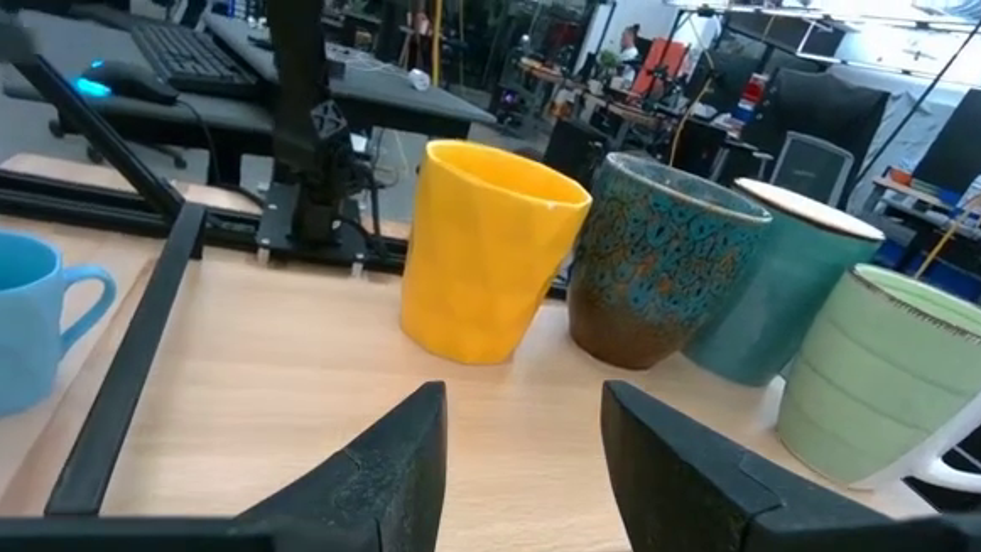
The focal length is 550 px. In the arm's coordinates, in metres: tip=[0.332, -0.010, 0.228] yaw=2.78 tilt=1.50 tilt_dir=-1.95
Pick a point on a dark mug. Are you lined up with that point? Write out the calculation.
Dark mug: at (669, 243)
Going straight down, the gripper lands: below the picture
Offset right in the picture: about 0.092 m
Offset up in the picture: about 0.181 m
Picture right, in the arm's axes = (cos(yaw), sin(yaw)) = (cos(2.78), sin(2.78)) = (-0.935, 0.354)
Picture up, in the arm's axes = (-sin(yaw), cos(yaw)) = (-0.354, -0.935)
Move = offset right * picture right + offset up * picture up = 0.092 * (-0.935, 0.354) + 0.181 * (-0.354, -0.935) = (-0.150, -0.137) m
Target = tip + move = (0.332, -0.010) + (-0.150, -0.137) = (0.182, -0.147) m
Length of the move = sqrt((-0.150)^2 + (-0.137)^2) = 0.203 m
Lined up (within 0.02 m)? 0.203 >= 0.02, so no
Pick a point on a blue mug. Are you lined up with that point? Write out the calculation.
Blue mug: at (4, 351)
Going straight down, the gripper lands: below the picture
Offset right in the picture: about -0.261 m
Offset up in the picture: about 0.193 m
Picture right, in the arm's axes = (cos(yaw), sin(yaw)) = (cos(2.78), sin(2.78)) = (-0.935, 0.354)
Picture up, in the arm's axes = (-sin(yaw), cos(yaw)) = (-0.354, -0.935)
Move = offset right * picture right + offset up * picture up = -0.261 * (-0.935, 0.354) + 0.193 * (-0.354, -0.935) = (0.176, -0.273) m
Target = tip + move = (0.332, -0.010) + (0.176, -0.273) = (0.508, -0.283) m
Length of the move = sqrt(0.176^2 + (-0.273)^2) = 0.325 m
Lined up (within 0.02 m)? 0.325 >= 0.02, so no
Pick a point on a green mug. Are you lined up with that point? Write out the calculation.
Green mug: at (905, 377)
Going straight down, the gripper lands: below the picture
Offset right in the picture: about 0.205 m
Offset up in the picture: about 0.128 m
Picture right, in the arm's axes = (cos(yaw), sin(yaw)) = (cos(2.78), sin(2.78)) = (-0.935, 0.354)
Picture up, in the arm's axes = (-sin(yaw), cos(yaw)) = (-0.354, -0.935)
Move = offset right * picture right + offset up * picture up = 0.205 * (-0.935, 0.354) + 0.128 * (-0.354, -0.935) = (-0.237, -0.047) m
Target = tip + move = (0.332, -0.010) + (-0.237, -0.047) = (0.095, -0.057) m
Length of the move = sqrt((-0.237)^2 + (-0.047)^2) = 0.242 m
Lined up (within 0.02 m)? 0.242 >= 0.02, so no
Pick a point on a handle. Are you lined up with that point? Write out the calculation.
Handle: at (80, 272)
Going straight down, the gripper lands: below the picture
Offset right in the picture: about -0.255 m
Offset up in the picture: about 0.253 m
Picture right, in the arm's axes = (cos(yaw), sin(yaw)) = (cos(2.78), sin(2.78)) = (-0.935, 0.354)
Picture up, in the arm's axes = (-sin(yaw), cos(yaw)) = (-0.354, -0.935)
Move = offset right * picture right + offset up * picture up = -0.255 * (-0.935, 0.354) + 0.253 * (-0.354, -0.935) = (0.149, -0.327) m
Target = tip + move = (0.332, -0.010) + (0.149, -0.327) = (0.481, -0.337) m
Length of the move = sqrt(0.149^2 + (-0.327)^2) = 0.359 m
Lined up (within 0.02 m)? 0.359 >= 0.02, so no
